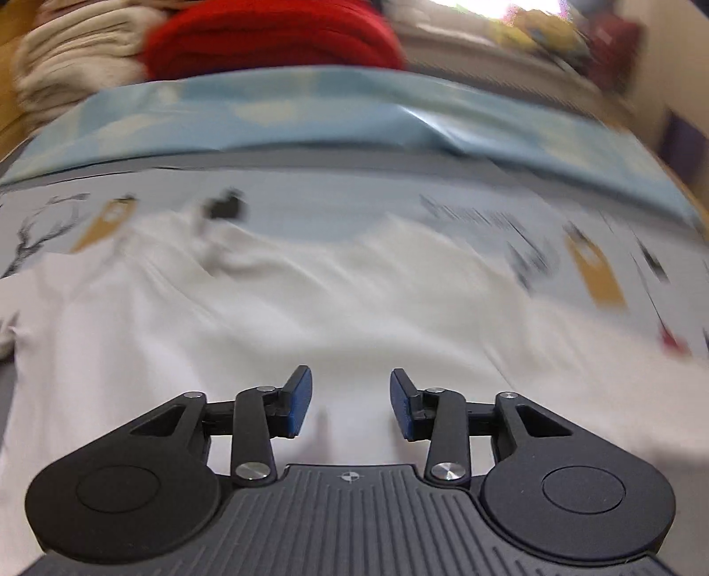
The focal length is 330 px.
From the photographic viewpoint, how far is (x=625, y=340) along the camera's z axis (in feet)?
0.901

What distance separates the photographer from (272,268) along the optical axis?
31.3cm

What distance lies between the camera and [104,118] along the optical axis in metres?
0.520

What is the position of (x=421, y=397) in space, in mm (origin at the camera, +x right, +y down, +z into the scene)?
(22, 32, 101)

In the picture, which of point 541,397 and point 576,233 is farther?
point 576,233

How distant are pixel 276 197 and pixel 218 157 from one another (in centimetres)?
16.5

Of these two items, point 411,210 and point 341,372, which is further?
point 411,210

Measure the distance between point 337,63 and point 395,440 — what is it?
0.663 metres

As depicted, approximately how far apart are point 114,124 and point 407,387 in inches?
29.83

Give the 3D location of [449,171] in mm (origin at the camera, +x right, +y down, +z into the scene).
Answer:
(144, -185, 451)

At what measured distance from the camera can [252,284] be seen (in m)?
0.299

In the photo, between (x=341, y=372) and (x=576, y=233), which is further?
(x=576, y=233)

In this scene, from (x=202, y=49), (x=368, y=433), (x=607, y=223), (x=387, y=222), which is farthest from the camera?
(x=202, y=49)

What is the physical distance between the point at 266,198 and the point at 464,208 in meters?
0.249

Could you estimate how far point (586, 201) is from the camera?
44.9 cm

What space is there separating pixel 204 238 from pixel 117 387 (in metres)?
0.187

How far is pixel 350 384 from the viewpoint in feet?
0.772

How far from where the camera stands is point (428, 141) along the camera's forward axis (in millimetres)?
478

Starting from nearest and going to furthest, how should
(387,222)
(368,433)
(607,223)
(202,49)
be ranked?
(368,433) → (387,222) → (607,223) → (202,49)

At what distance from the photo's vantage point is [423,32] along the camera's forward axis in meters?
0.843

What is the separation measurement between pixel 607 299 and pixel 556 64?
1.115 meters

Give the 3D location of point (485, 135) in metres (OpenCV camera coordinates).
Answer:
(0.244, -0.294, 0.517)

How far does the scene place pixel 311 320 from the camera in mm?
276
